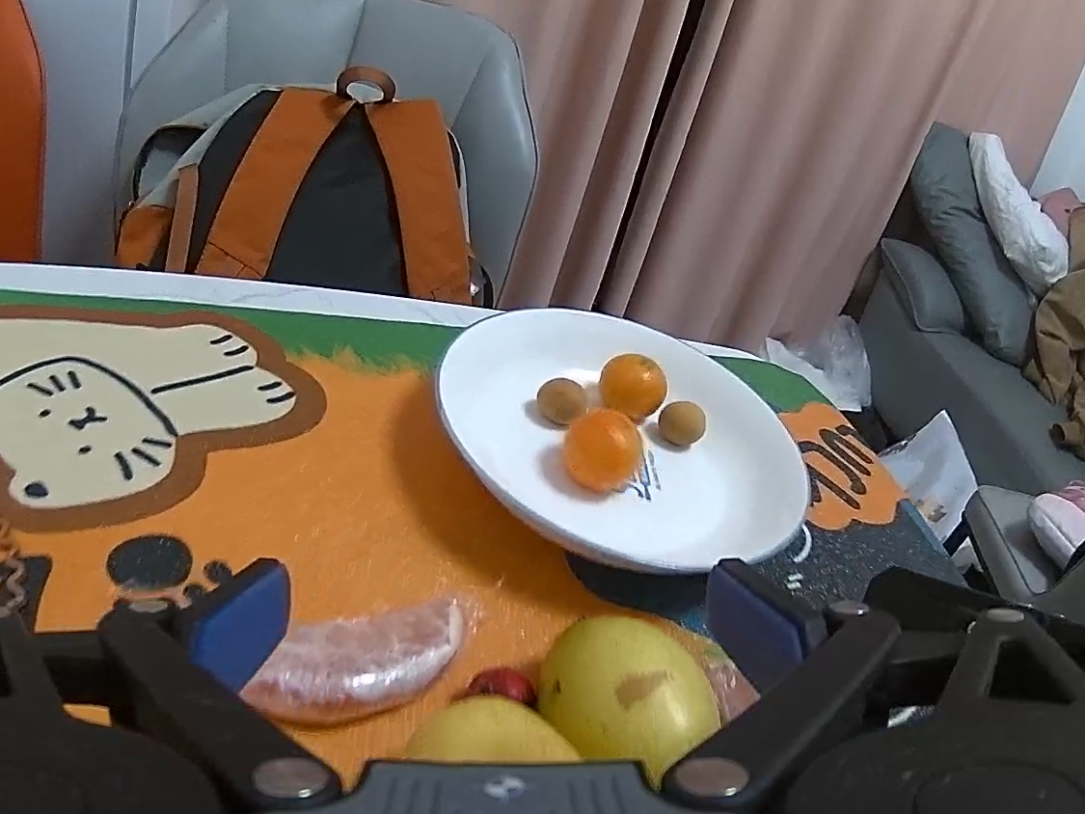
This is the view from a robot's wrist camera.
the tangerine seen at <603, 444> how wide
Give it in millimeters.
approximately 41 mm
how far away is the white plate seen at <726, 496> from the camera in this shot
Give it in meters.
approximately 0.380 m
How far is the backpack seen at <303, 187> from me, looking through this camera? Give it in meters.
approximately 0.648 m
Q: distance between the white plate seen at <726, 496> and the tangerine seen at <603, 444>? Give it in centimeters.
approximately 8.8 cm
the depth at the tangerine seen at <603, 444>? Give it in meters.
approximately 0.346 m
